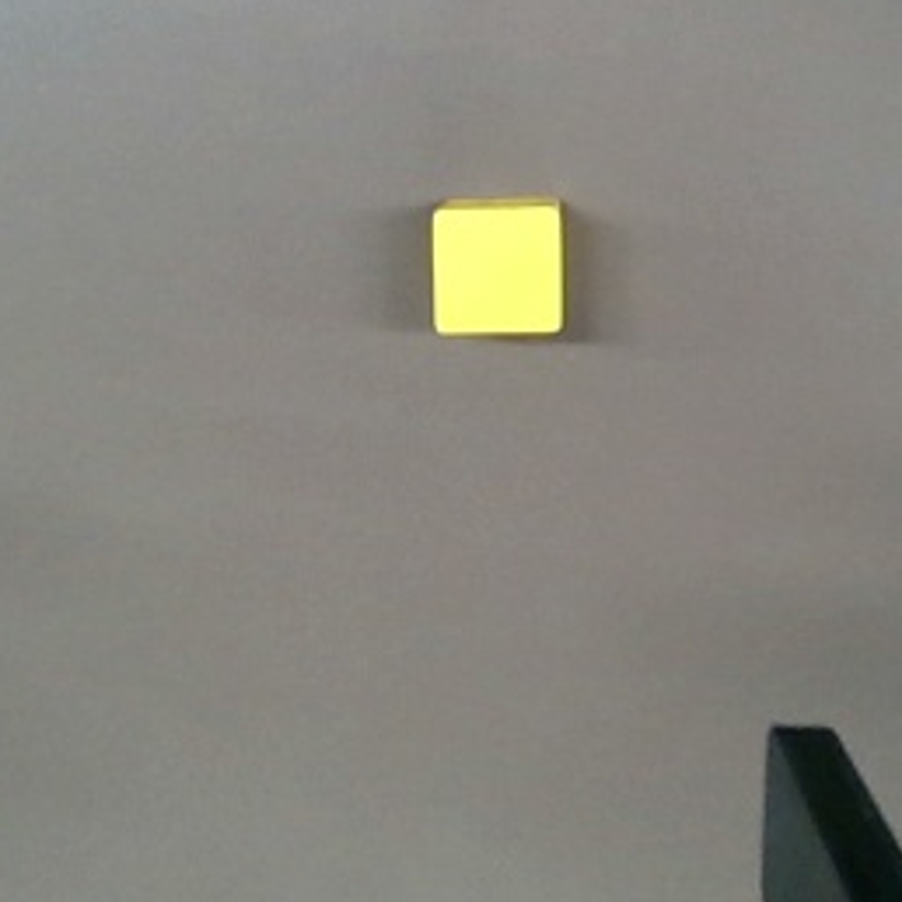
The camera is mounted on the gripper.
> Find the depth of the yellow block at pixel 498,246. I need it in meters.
0.531
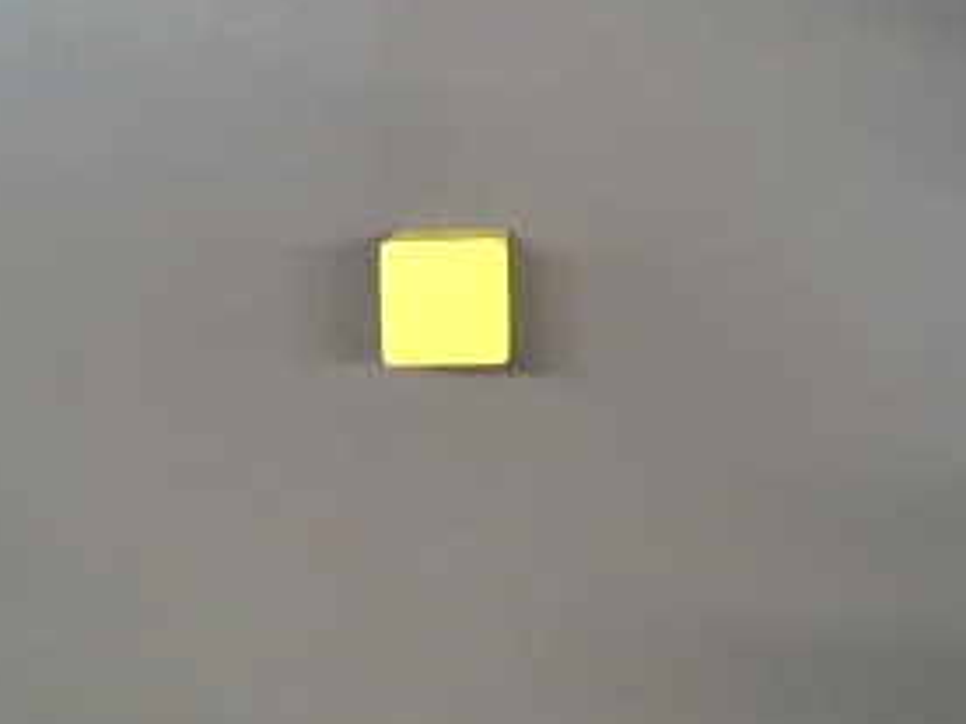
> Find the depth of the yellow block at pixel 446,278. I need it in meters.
0.531
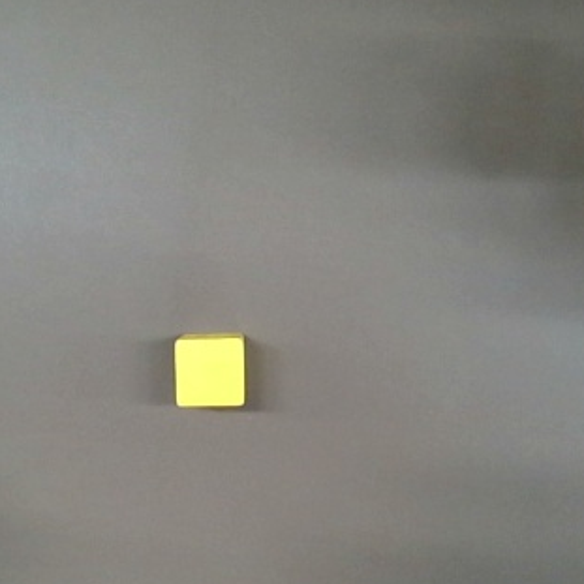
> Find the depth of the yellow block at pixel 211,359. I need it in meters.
0.531
